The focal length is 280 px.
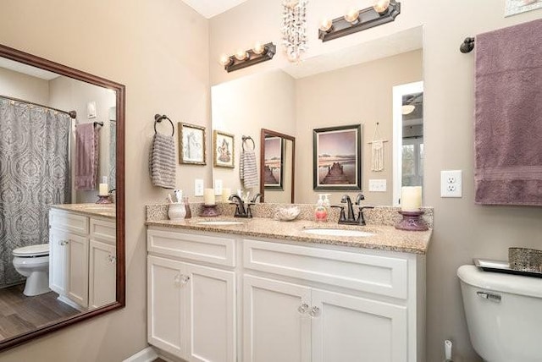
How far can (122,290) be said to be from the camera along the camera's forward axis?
171cm

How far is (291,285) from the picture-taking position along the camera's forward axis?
4.15 ft

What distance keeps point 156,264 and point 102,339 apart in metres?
0.49

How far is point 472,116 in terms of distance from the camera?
51.6 inches

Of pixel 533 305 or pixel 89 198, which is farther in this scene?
pixel 89 198

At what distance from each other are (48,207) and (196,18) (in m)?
1.73

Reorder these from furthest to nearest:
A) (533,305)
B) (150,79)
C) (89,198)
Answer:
1. (150,79)
2. (89,198)
3. (533,305)

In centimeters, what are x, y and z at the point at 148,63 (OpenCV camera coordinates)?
(-82, -79, 187)

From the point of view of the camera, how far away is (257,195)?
2109mm

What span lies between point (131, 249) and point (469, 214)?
1917 mm

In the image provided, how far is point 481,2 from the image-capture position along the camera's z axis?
1.31m

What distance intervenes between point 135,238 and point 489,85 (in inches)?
82.1

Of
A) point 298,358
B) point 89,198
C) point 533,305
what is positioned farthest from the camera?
point 89,198

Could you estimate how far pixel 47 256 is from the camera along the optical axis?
139 cm

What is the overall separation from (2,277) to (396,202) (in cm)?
198

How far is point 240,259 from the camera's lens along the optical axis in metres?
1.42

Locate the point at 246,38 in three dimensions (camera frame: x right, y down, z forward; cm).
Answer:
(-18, -108, 211)

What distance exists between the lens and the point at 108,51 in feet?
5.44

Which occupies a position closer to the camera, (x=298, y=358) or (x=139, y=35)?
(x=298, y=358)

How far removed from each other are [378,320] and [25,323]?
162cm

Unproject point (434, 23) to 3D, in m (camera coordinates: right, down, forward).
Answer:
(0.84, -0.81, 1.42)

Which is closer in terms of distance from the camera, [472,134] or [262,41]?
[472,134]

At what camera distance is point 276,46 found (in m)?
1.96
